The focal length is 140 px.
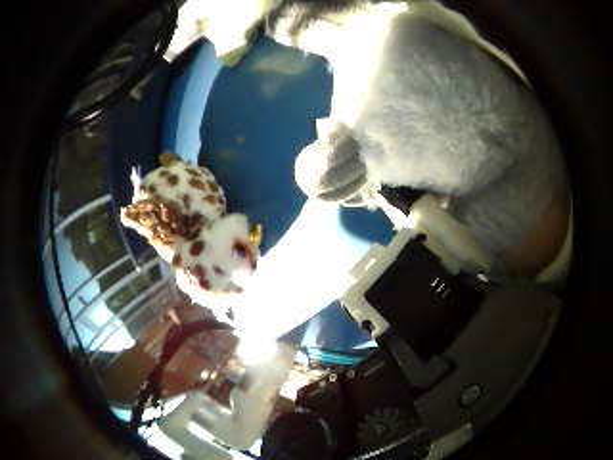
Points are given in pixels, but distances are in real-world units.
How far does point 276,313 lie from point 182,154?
265mm

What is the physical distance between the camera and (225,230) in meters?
0.10

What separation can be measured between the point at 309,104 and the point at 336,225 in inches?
3.74

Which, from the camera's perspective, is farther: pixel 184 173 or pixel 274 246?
pixel 274 246

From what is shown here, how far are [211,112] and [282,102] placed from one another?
0.283 feet

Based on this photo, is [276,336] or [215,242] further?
[276,336]

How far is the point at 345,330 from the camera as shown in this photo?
169 mm

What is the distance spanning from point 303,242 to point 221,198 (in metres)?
0.09

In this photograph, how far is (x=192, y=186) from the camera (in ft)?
0.32

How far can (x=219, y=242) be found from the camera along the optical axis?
9.8 centimetres

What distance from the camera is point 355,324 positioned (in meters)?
0.16

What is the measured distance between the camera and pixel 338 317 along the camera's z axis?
161mm

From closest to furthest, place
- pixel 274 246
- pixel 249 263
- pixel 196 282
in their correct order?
pixel 196 282, pixel 249 263, pixel 274 246

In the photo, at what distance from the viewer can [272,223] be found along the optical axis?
0.14m

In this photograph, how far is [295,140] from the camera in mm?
100

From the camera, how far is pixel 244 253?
11.2 cm

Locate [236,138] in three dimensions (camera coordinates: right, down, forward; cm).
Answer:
(-6.3, -8.0, 11.4)

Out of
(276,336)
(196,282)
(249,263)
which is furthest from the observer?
(276,336)

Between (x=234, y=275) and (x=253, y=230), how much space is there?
53 millimetres

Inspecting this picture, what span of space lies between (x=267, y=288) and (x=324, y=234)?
11.6 cm

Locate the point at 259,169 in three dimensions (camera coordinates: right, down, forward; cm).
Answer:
(-4.0, -4.9, 11.9)

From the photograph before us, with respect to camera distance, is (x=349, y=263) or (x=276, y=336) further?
(x=276, y=336)

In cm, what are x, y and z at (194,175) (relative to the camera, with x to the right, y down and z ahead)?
(-9.5, -4.4, 10.2)
